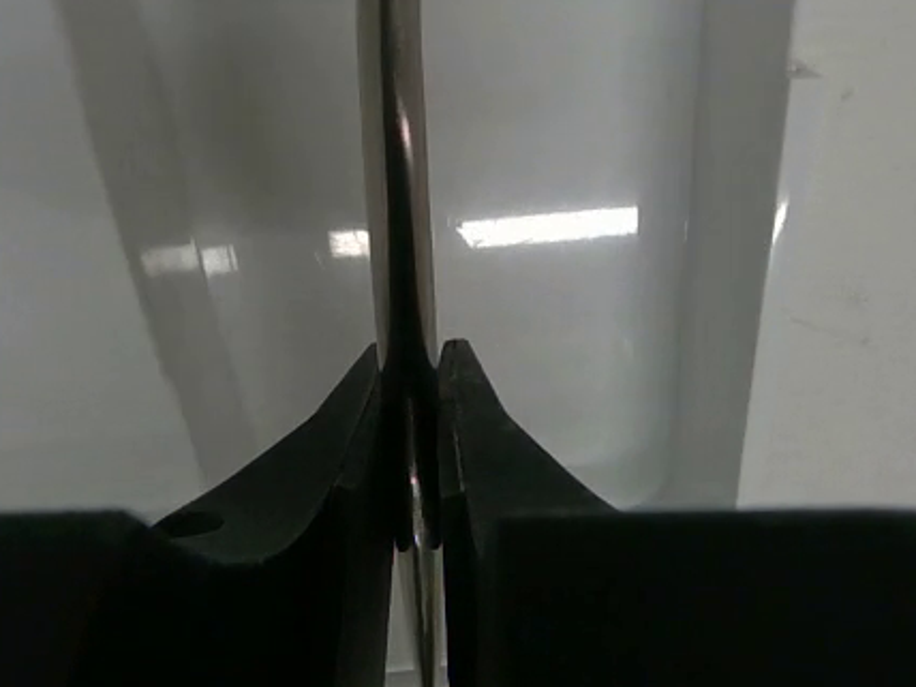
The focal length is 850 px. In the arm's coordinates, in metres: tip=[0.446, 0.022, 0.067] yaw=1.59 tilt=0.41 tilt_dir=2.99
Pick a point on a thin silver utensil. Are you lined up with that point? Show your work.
Thin silver utensil: pixel (394, 52)
Where the gripper would land: (418, 325)
Offset right in the image ≈ -0.003 m
Offset up in the image ≈ 0.050 m
Image right, in the arm's axes = (cos(yaw), sin(yaw)) = (cos(1.59), sin(1.59)) = (-0.019, 1.000)
Image up, in the arm's axes = (-sin(yaw), cos(yaw)) = (-1.000, -0.019)
Move = offset right · image right + offset up · image up = -0.003 · (-0.019, 1.000) + 0.050 · (-1.000, -0.019) = (-0.050, -0.004) m
Target = tip + move = (0.446, 0.022) + (-0.050, -0.004) = (0.396, 0.018) m
Distance to move = √((-0.050)² + (-0.004)²) = 0.050 m
Lined up (within 0.02 m)? 0.050 ≥ 0.02, so no
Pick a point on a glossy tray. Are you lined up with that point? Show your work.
Glossy tray: pixel (84, 204)
Where the gripper would land: (418, 325)
Offset right in the image ≈ -0.064 m
Offset up in the image ≈ 0.020 m
Image right, in the arm's axes = (cos(yaw), sin(yaw)) = (cos(1.59), sin(1.59)) = (-0.019, 1.000)
Image up, in the arm's axes = (-sin(yaw), cos(yaw)) = (-1.000, -0.019)
Move = offset right · image right + offset up · image up = -0.064 · (-0.019, 1.000) + 0.020 · (-1.000, -0.019) = (-0.019, -0.064) m
Target = tip + move = (0.446, 0.022) + (-0.019, -0.064) = (0.427, -0.042) m
Distance to move = √((-0.019)² + (-0.064)²) = 0.067 m
Lined up (within 0.02 m)? 0.067 ≥ 0.02, so no
